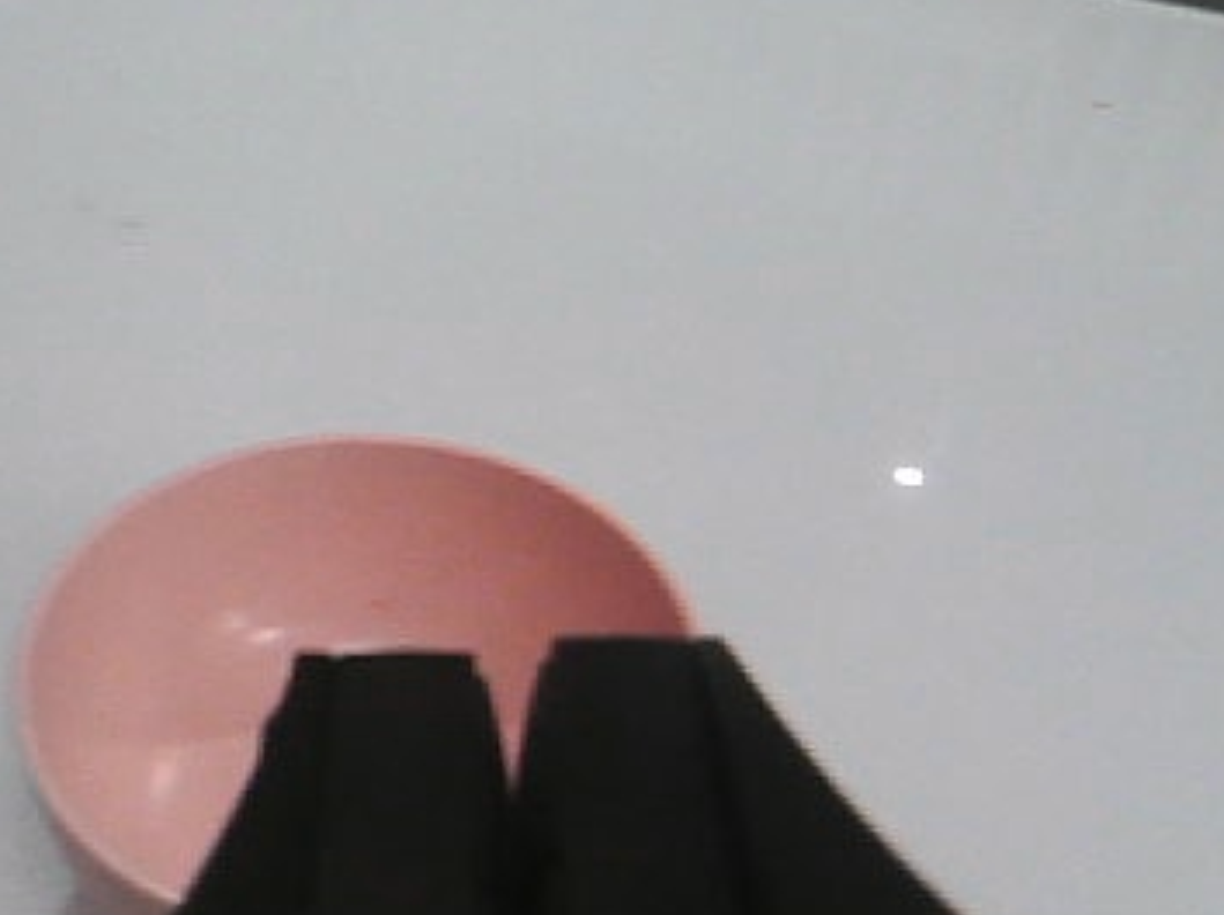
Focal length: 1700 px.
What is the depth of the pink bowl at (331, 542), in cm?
35.9
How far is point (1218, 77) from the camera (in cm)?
74.3
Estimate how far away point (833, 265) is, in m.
0.586
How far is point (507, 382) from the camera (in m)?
0.513
